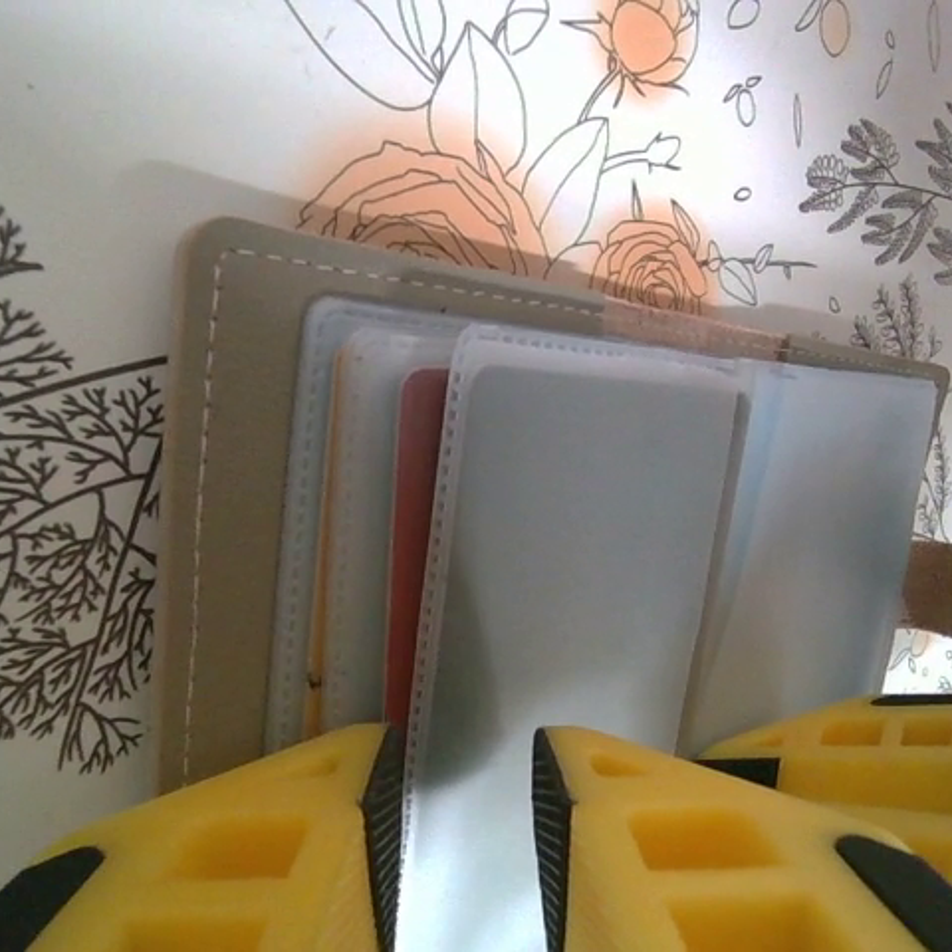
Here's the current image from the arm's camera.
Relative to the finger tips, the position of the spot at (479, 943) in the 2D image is lower.
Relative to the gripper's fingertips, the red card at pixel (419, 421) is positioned 0.2 in to the left, 1.5 in up and 0.7 in forward.
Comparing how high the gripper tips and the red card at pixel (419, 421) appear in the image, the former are lower.
